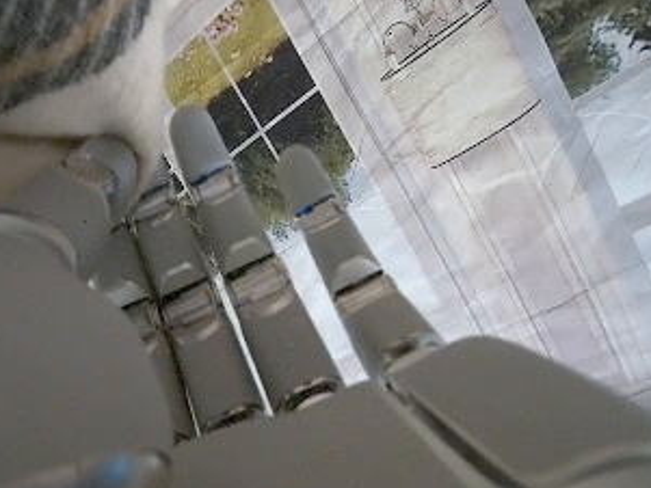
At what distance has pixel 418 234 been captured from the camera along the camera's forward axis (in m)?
0.63

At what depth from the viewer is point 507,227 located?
2.067 feet

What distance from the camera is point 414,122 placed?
59.9 cm

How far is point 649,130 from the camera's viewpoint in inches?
23.77

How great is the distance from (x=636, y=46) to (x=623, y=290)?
0.23 m

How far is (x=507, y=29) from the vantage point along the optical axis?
1.895 feet

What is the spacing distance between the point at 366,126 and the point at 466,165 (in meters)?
0.11

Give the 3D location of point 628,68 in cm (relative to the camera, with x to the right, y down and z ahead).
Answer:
(26.9, -14.7, 58.9)

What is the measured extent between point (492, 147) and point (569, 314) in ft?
0.67

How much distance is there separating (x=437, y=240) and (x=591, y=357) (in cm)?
22.3

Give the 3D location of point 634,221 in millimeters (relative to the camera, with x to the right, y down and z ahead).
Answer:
(303, -14, 629)

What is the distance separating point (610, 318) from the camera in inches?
26.08

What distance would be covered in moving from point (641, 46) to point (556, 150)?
98 mm

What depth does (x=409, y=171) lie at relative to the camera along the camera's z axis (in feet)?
2.01

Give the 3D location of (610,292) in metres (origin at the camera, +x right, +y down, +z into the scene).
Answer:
(0.299, 0.057, 0.652)

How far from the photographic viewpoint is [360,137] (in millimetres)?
603

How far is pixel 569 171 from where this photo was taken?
2.013 ft
